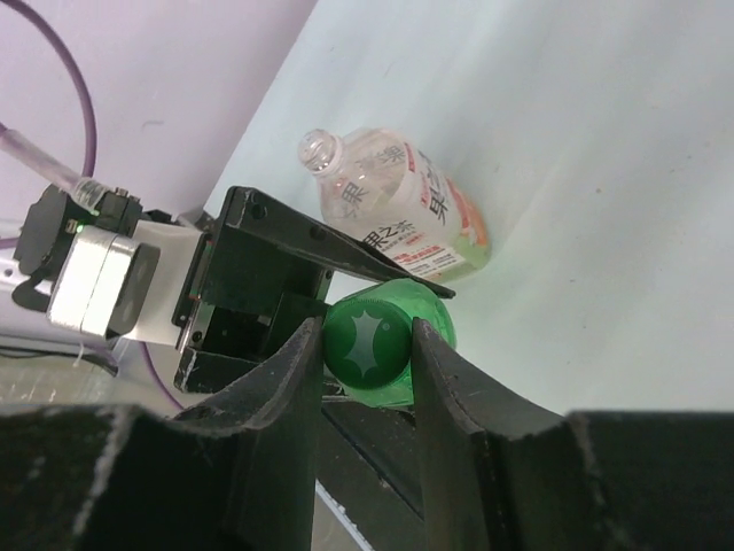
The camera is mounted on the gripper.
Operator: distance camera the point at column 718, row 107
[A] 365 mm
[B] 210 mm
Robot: [A]
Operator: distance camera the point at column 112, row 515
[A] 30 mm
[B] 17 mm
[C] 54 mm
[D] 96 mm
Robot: [A]
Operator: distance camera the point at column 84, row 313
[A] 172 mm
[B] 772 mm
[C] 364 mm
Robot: [A]
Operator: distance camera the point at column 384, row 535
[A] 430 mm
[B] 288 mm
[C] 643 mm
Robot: [A]
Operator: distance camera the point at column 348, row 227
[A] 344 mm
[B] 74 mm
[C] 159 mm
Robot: [A]
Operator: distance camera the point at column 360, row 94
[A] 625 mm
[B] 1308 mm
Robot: [A]
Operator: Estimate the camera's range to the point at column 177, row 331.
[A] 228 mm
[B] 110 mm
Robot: [A]
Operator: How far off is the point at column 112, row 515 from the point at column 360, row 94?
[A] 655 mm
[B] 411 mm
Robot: [A]
